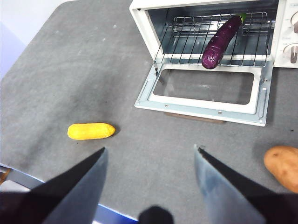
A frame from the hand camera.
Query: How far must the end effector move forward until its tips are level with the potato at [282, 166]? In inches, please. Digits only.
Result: 7.3
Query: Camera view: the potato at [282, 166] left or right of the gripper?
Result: right
